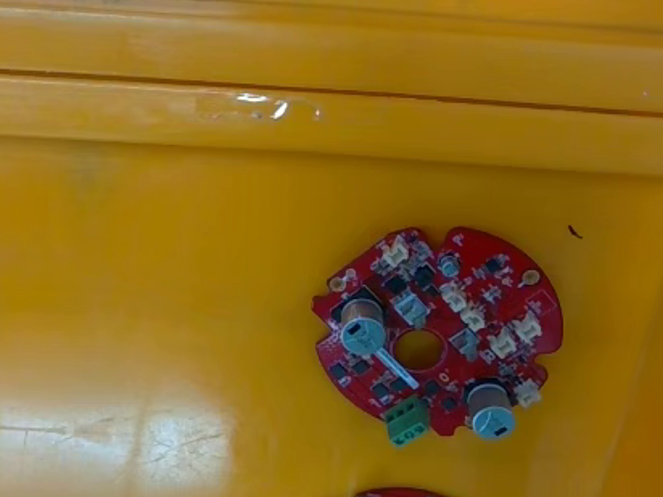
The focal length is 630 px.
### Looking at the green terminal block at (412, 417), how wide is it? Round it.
0.02m.

